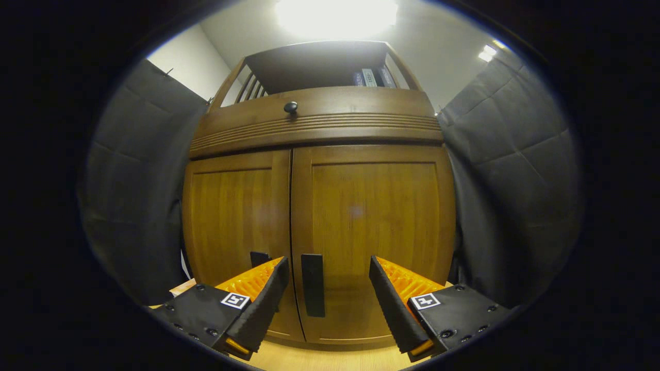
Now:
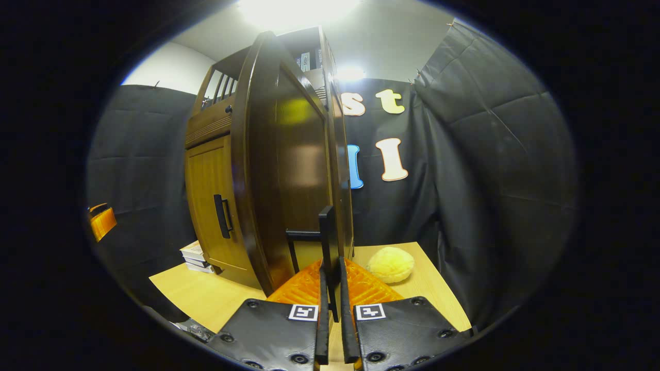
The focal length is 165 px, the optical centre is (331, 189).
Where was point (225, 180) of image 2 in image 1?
[273, 222]
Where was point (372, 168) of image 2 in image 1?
hidden
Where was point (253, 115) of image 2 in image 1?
moved
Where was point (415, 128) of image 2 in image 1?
hidden
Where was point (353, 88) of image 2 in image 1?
hidden
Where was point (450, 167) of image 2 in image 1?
[474, 206]
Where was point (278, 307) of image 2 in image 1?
on the gripper
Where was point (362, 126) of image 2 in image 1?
hidden
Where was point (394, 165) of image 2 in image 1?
hidden
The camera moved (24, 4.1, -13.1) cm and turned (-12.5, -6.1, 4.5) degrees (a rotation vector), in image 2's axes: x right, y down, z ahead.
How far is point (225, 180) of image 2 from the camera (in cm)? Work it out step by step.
Match in image 1: (273, 222)
Lens distortion: too large to triangulate
Depth: about 40.6 cm
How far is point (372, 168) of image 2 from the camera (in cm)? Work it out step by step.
Match in image 1: hidden, so can't triangulate
Depth: about 97.1 cm
